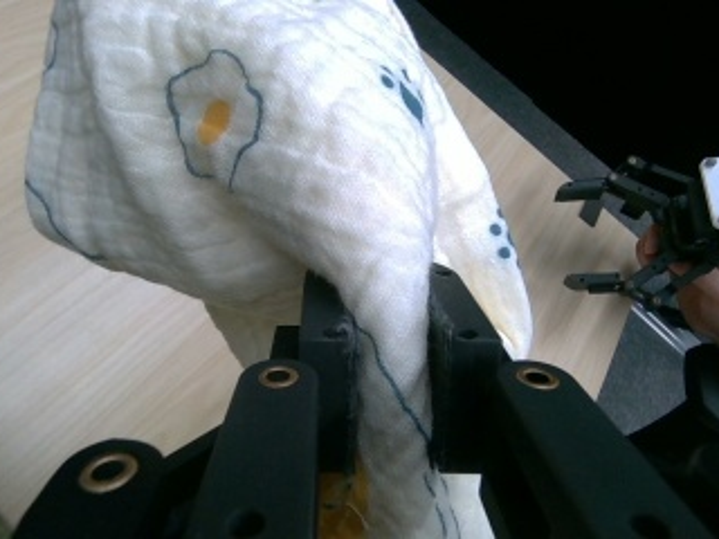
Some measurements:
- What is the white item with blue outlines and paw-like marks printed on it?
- It is a piece of soft, crinkly cloth.
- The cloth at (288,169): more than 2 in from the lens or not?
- yep
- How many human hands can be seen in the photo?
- One
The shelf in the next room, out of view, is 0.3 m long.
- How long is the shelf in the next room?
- The shelf in the next room is 0.3 m long.
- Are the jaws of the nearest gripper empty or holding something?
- They are holding something, pinched between them.
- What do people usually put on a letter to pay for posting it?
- A postage stamp
